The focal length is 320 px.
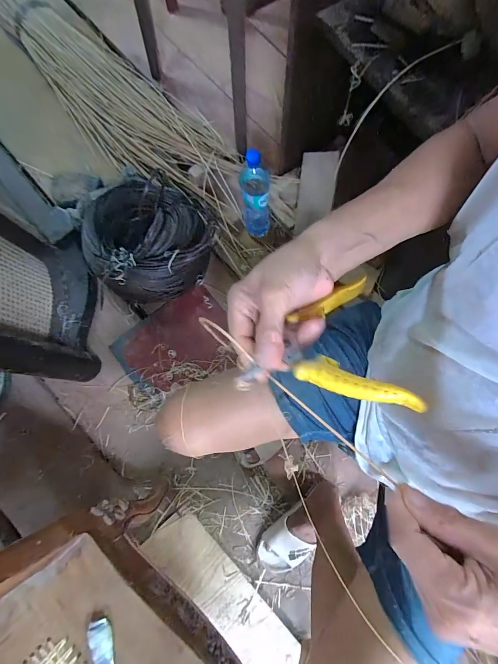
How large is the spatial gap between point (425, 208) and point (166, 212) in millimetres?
670

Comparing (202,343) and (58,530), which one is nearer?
(58,530)

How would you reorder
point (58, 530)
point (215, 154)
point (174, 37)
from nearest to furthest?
1. point (58, 530)
2. point (215, 154)
3. point (174, 37)

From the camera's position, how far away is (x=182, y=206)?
2.789 feet

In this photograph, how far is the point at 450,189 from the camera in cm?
29.9

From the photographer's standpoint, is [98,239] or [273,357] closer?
[273,357]

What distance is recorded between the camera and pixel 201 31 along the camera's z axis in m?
1.14

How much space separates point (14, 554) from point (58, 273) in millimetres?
730

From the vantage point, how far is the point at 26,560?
365 millimetres

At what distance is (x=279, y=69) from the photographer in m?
1.16

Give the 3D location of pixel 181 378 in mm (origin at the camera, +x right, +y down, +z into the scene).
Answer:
(-170, 133, 868)

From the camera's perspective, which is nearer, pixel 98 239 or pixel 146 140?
pixel 98 239

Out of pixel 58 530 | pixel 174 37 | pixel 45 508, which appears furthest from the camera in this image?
pixel 174 37

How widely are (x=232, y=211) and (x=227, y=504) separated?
0.79 meters

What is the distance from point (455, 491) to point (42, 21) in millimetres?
1537

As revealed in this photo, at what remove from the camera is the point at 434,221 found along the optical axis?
31.5cm

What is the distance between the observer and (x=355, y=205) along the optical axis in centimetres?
29.8

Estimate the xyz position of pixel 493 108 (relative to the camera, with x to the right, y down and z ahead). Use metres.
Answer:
(0.217, -0.194, 0.275)

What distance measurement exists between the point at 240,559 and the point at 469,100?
3.513 feet

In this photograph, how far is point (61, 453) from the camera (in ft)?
2.81

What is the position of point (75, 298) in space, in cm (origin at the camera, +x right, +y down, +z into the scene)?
(-45.7, -8.1, 93.8)

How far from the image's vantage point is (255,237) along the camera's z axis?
971mm

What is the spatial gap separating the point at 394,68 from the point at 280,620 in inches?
46.10
